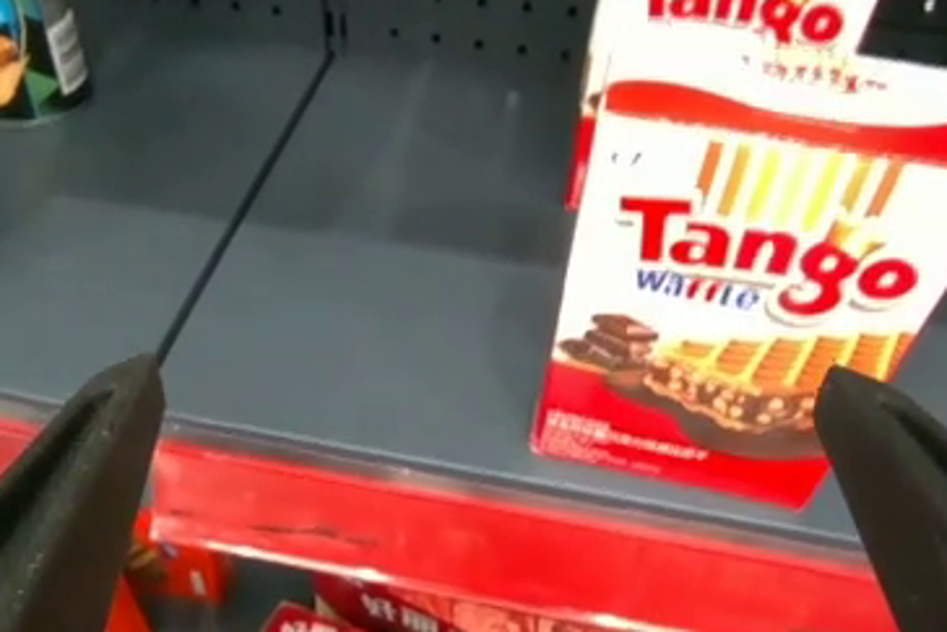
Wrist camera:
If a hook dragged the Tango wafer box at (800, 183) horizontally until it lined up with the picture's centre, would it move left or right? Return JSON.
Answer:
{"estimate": "left"}
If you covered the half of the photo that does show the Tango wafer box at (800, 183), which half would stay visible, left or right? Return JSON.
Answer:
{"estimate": "left"}
